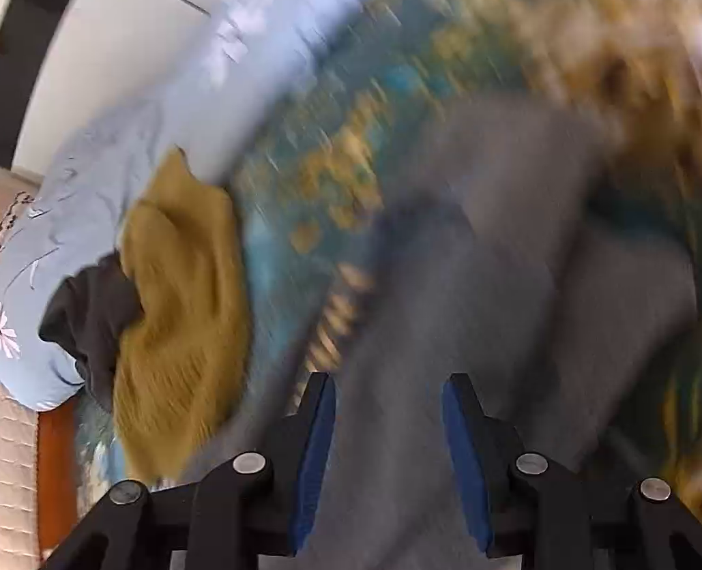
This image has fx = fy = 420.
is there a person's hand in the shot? No, there's no hand in view.
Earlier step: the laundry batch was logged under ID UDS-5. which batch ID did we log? UDS-5
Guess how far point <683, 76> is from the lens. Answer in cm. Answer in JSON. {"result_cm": 12.5}
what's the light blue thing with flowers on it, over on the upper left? It looks like a pillow or some bedding with a floral print.
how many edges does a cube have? A cube has 12 edges.
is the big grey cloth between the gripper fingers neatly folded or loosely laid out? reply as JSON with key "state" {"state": "loosely laid out"}
